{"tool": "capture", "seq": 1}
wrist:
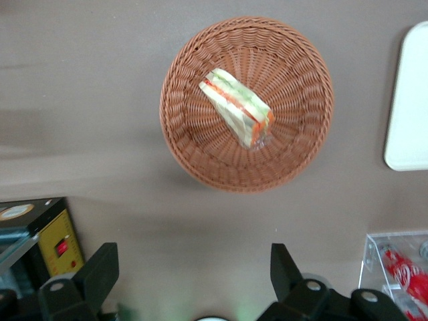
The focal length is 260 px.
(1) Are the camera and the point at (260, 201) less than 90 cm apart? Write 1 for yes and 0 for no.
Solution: 1
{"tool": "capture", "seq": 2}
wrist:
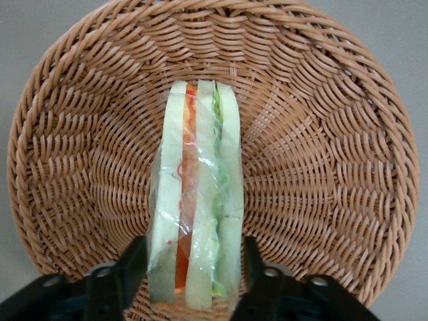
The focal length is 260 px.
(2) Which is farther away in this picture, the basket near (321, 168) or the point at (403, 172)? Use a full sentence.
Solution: When the basket near (321, 168) and the point at (403, 172) are compared by camera distance, the farther is the basket near (321, 168).
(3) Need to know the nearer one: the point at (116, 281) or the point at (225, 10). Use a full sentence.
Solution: Of the point at (116, 281) and the point at (225, 10), the shallower in depth is the point at (116, 281).
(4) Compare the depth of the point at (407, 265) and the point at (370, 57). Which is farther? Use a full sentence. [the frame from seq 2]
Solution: As for the point at (407, 265) and the point at (370, 57), the farther away is the point at (407, 265).
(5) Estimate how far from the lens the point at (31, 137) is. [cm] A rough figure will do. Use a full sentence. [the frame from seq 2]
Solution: The z-distance from the camera to the point at (31, 137) is 19 cm.
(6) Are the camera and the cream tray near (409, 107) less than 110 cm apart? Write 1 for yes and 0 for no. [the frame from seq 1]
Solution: 1
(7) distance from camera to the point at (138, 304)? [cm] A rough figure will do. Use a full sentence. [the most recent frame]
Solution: The range from the camera to the point at (138, 304) is 24 cm.
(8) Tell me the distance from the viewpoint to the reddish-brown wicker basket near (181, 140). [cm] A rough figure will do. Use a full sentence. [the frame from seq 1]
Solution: The reddish-brown wicker basket near (181, 140) has a depth from the camera of 47 cm.
